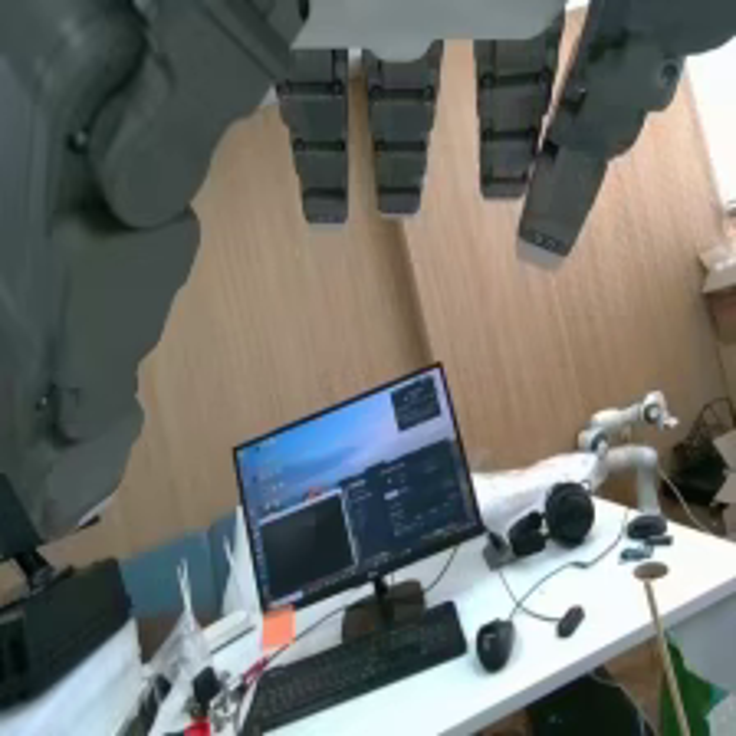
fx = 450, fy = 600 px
The true length of the monitor, not its pixel size, is fifty-three centimetres.
